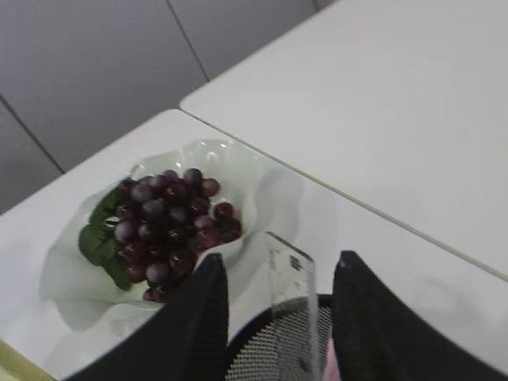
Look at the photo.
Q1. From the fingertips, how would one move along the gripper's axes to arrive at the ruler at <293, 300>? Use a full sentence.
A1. The three-part move needed to put the fingertips on the ruler at <293, 300> is 0.7 cm to the right, 4.0 cm down and 3.1 cm forward.

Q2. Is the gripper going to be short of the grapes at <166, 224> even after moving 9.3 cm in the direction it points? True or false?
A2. true

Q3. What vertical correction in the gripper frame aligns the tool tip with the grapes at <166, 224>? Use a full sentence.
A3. The gripper's vertical error to the grapes at <166, 224>, expressed in its own frame, is 12.0 cm down.

